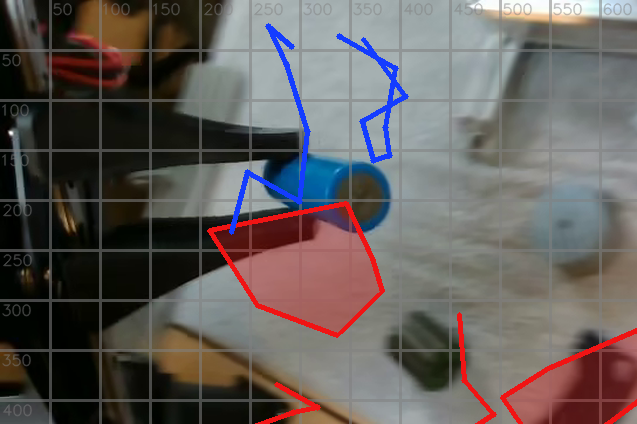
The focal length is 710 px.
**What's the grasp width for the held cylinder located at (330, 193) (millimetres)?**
17 mm

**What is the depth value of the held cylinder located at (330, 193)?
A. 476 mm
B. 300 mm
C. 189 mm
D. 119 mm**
C

